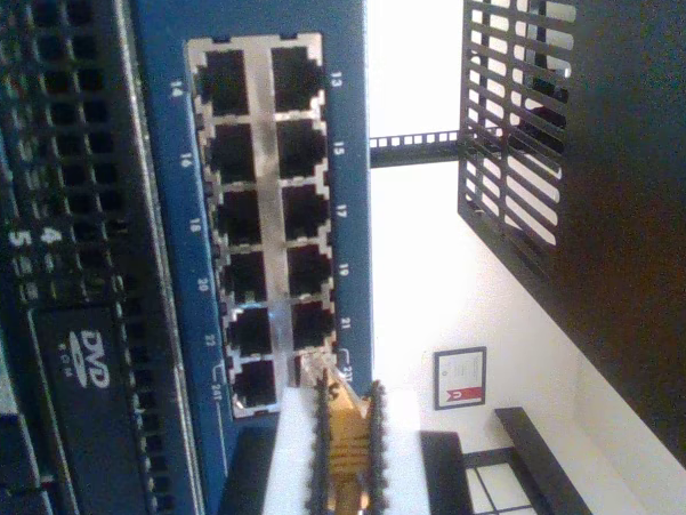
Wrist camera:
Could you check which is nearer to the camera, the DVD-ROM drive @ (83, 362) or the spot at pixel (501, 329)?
the DVD-ROM drive @ (83, 362)
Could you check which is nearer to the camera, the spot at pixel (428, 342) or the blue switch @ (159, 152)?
the blue switch @ (159, 152)
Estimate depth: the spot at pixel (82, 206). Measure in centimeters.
13.4 centimeters
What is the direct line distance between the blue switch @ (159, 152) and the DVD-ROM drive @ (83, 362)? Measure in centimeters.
4.6 centimeters
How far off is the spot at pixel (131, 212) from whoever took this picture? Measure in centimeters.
13.5 centimeters
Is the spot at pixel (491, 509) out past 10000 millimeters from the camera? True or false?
false
